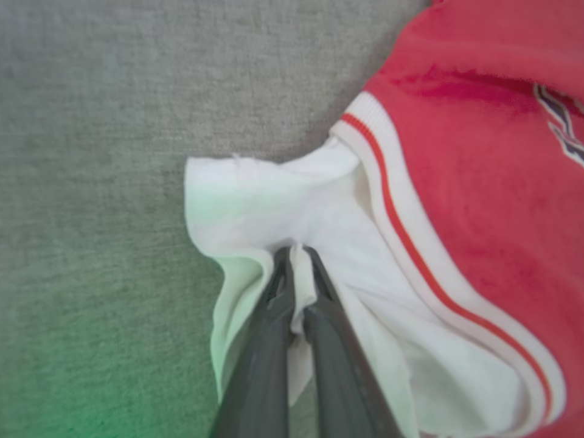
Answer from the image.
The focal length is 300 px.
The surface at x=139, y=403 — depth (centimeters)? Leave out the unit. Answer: 8.0
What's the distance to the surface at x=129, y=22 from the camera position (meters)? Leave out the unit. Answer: 0.081
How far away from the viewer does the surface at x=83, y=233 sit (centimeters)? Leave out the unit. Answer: 7.5
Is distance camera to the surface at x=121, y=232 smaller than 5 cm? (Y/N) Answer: N
